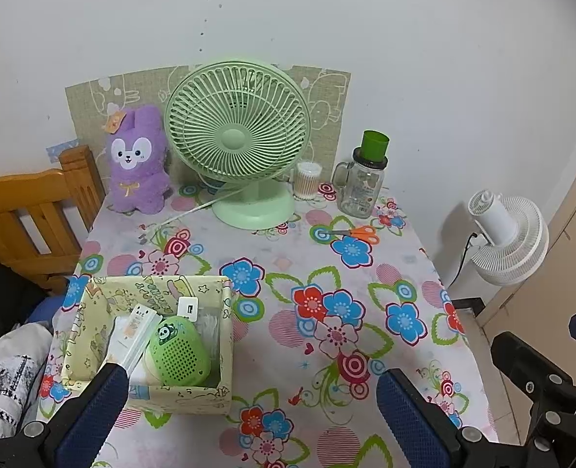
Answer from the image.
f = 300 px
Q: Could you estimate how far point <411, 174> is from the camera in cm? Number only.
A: 78.3
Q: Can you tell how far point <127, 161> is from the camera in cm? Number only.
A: 52.7
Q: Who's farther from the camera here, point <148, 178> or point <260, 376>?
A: point <148, 178>
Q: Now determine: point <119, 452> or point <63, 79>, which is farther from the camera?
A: point <63, 79>
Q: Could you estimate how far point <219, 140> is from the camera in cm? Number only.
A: 41.5
